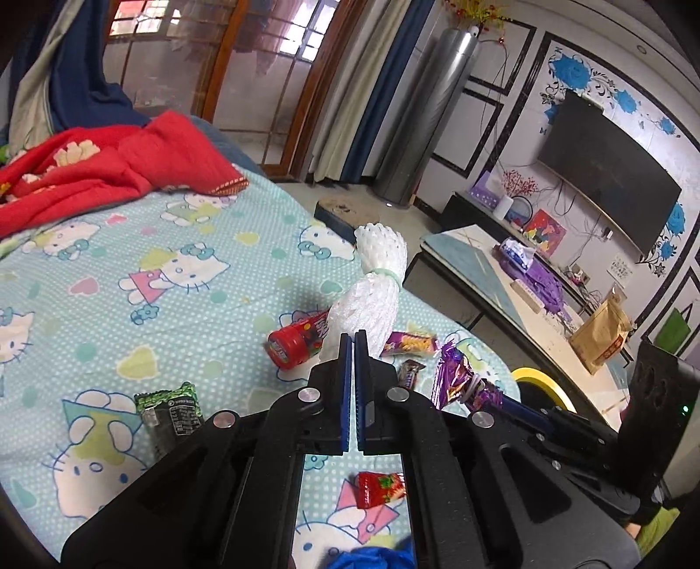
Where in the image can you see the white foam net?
(372, 302)

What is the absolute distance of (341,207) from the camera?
135.4 centimetres

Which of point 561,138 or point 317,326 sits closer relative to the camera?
point 317,326

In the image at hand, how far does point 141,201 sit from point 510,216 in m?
2.39

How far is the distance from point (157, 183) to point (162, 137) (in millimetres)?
77

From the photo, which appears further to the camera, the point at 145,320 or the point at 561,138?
the point at 561,138

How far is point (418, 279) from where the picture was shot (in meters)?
0.95

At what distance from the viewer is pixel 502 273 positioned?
3.256ft

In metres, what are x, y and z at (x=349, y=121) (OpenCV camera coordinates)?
(-0.001, -1.174, 1.762)

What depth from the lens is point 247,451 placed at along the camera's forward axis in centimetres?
6.2

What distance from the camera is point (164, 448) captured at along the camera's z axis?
112mm

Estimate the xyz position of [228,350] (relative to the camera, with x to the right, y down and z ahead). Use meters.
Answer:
(-0.104, 0.061, 0.208)

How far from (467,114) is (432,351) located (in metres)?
2.50

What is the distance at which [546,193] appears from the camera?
1.70m

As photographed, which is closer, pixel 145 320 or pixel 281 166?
pixel 145 320

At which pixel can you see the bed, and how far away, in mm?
(131,272), 219 mm

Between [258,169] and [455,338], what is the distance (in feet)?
2.82

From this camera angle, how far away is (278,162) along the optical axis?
6.589ft

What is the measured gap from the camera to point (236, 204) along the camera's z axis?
392 mm
